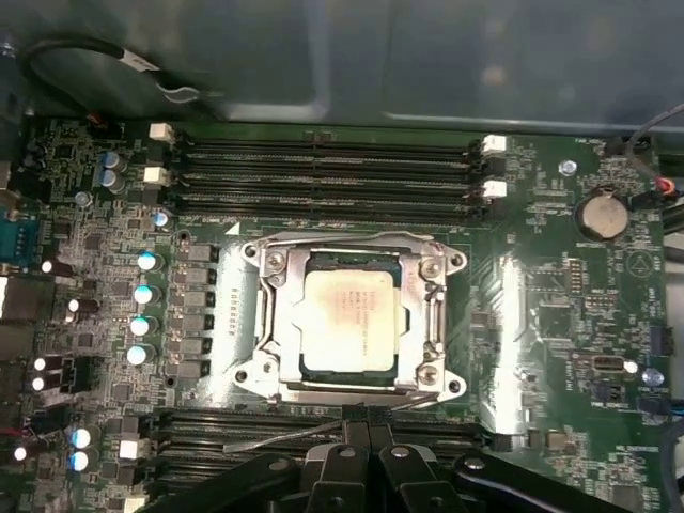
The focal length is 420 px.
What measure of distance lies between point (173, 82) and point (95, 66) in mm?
30

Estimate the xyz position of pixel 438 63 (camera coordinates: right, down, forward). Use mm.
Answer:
(36, -75, 158)

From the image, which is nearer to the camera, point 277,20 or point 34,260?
point 277,20

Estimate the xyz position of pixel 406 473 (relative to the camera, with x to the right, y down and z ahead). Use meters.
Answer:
(0.016, 0.053, 0.105)

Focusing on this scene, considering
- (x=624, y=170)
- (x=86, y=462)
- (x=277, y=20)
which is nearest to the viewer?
(x=277, y=20)

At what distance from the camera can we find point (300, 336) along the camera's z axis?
18.6 centimetres

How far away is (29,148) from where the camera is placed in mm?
202

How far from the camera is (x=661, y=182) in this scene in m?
0.181

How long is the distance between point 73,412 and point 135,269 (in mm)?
70

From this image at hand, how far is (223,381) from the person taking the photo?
192 millimetres

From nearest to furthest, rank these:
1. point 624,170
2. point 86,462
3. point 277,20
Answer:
1. point 277,20
2. point 86,462
3. point 624,170

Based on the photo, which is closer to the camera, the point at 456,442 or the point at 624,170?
the point at 456,442

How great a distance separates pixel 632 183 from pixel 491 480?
169mm

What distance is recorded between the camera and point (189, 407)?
7.51 inches

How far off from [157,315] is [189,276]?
0.025m

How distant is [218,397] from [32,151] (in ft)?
0.488

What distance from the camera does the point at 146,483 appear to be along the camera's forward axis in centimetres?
17.4

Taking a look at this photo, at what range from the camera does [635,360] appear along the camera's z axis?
0.191 metres

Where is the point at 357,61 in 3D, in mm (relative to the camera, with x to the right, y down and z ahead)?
(6, -76, 159)

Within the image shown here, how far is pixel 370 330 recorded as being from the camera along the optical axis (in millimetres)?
185

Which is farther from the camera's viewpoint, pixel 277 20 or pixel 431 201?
pixel 431 201

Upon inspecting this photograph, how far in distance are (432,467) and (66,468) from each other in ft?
0.558

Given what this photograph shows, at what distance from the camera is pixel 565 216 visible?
0.655 ft
